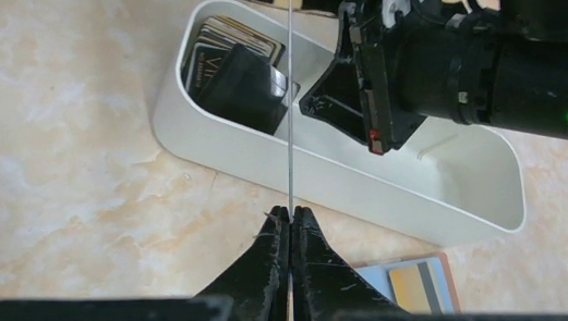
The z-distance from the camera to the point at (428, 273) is 17.2 inches.
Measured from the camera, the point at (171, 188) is 14.1 inches away.
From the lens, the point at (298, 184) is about 14.9 inches away.
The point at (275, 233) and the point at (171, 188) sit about 10.0 inches from each other.
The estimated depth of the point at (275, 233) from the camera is 4.6 inches.
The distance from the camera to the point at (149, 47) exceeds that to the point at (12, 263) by 4.0 inches.
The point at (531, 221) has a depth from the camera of 22.1 inches.
